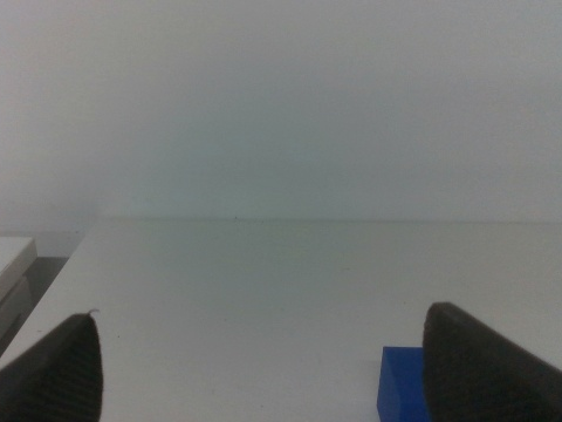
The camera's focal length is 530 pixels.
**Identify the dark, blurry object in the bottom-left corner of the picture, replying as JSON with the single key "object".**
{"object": "gripper finger"}

**Need depth of the blue cube at (403, 381) from the camera. Report lengths in cm.**
Roughly 33.4 cm

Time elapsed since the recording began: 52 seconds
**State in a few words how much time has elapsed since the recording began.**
52 seconds

**Find the depth of the spot at pixel (401, 231). Report lengths in cm.**
Roughly 62.9 cm

**Distance of the spot at pixel (178, 325) from the lens, in cm?**
Roughly 44.8 cm

**If I'm looking through this camera, how far away is the spot at pixel (205, 240), in cm?**
Roughly 59.3 cm

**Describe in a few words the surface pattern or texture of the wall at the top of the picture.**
plain, with no pattern

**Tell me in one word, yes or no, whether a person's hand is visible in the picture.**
No

